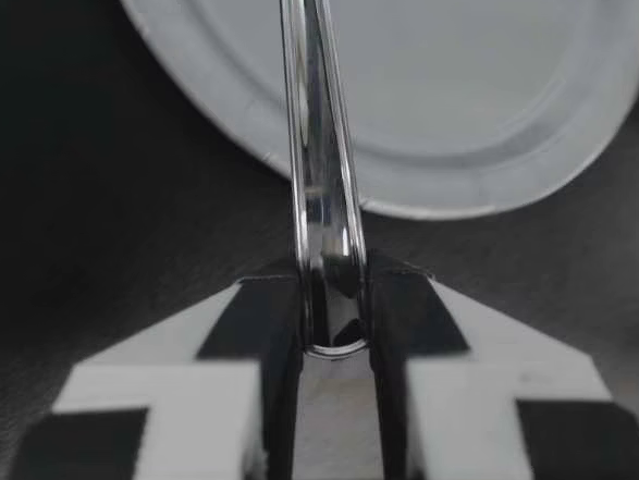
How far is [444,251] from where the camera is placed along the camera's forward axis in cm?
24.3

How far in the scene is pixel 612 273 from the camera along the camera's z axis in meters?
0.27

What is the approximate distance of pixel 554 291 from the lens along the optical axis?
0.861 feet

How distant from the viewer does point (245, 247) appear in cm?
21.2

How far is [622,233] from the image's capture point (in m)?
0.28

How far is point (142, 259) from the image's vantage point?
202mm

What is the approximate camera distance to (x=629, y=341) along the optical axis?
277mm

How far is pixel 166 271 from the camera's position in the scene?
0.20 m

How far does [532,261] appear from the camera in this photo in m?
0.26

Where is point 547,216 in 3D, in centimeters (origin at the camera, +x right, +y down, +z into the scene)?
(8.7, -0.9, 26.2)
